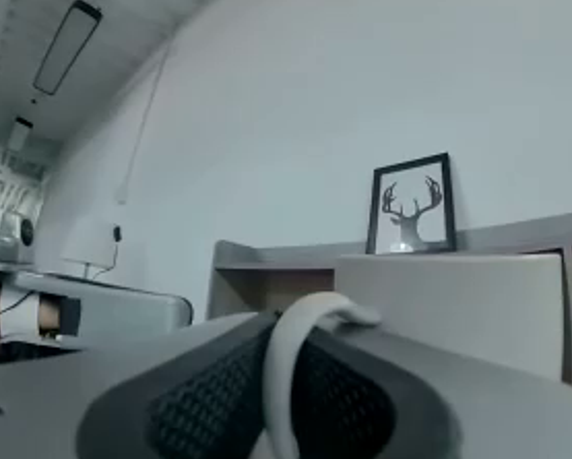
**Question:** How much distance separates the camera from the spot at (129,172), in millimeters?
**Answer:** 1549 millimeters

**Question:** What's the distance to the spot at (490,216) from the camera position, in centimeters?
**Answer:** 45.9 centimeters

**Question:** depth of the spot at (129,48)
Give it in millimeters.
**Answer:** 2042 millimeters

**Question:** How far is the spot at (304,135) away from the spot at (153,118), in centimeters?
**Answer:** 114.4 centimeters

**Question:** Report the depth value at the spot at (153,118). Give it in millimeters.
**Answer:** 1547 millimeters

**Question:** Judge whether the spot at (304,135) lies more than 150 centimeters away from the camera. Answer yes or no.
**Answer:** No

